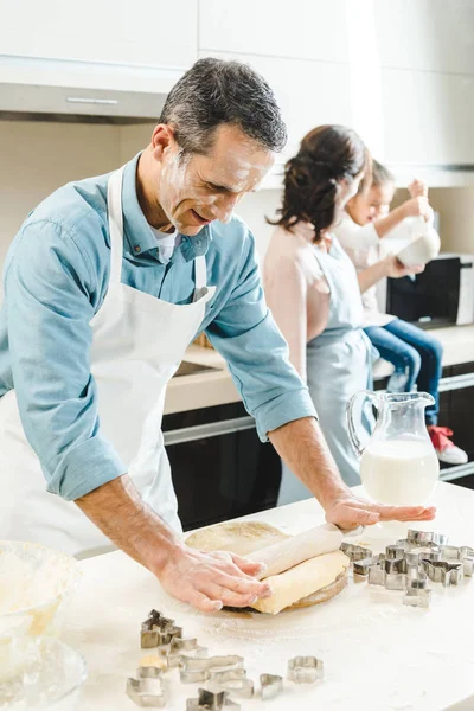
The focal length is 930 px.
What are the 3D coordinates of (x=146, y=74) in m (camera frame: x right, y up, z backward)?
(-0.24, 0.74, -2.45)

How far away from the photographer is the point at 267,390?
1564mm

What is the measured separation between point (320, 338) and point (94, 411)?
133 centimetres

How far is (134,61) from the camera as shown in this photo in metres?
2.42

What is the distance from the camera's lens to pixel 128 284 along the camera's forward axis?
1428 millimetres

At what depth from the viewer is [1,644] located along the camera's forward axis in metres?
0.92

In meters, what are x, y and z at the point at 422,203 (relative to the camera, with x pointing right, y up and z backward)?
(0.57, 0.47, -2.88)

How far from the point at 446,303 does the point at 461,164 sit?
0.51 metres

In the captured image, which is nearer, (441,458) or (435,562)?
(435,562)

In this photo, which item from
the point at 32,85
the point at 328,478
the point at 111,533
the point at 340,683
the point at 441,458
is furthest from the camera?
the point at 441,458

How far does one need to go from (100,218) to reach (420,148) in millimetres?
2113

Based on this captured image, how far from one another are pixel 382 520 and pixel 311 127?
70.0 inches

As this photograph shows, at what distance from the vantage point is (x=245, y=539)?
133 centimetres

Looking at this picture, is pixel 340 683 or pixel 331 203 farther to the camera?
pixel 331 203

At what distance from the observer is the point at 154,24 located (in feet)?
8.04

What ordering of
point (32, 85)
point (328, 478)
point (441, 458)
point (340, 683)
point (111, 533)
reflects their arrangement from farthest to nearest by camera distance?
point (441, 458) > point (32, 85) > point (328, 478) > point (111, 533) > point (340, 683)

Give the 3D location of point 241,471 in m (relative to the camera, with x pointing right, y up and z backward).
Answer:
(0.01, -0.33, -2.67)

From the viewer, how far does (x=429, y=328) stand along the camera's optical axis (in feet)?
11.2

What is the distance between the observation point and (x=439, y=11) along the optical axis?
3.23 metres

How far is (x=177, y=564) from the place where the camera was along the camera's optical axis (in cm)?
114

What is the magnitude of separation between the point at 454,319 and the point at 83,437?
8.26 ft

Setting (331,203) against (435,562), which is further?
(331,203)

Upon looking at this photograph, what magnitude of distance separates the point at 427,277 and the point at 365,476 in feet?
6.48
